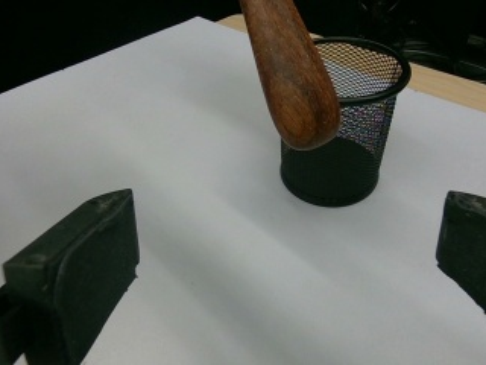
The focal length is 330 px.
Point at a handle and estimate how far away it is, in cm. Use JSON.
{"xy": [299, 93], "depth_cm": 13.8}
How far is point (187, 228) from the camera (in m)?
0.255
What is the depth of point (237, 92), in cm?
39.1
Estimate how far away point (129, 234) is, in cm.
7.8
